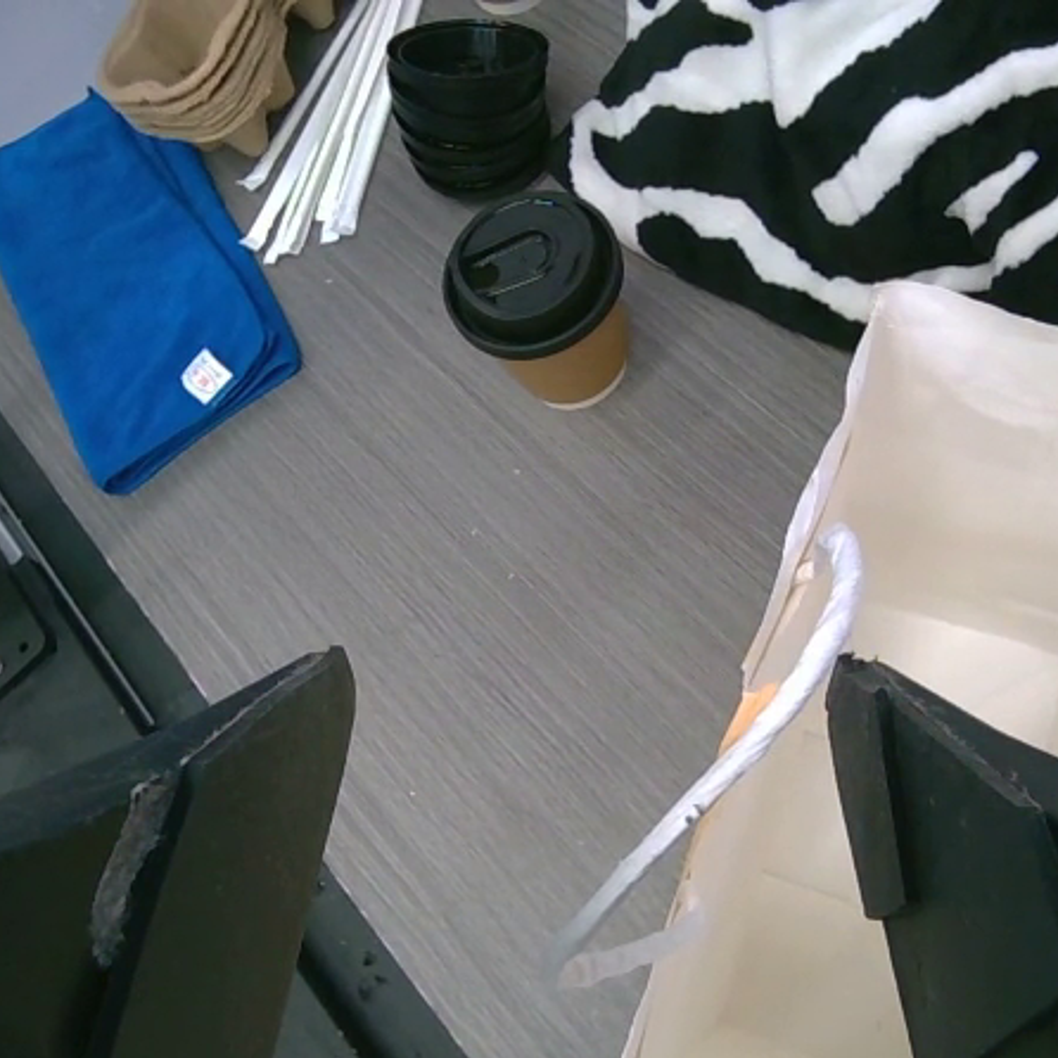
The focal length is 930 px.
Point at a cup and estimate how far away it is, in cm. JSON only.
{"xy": [534, 273], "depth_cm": 43.2}
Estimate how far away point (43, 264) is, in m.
0.619
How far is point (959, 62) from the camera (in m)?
0.363
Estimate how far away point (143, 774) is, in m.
0.092
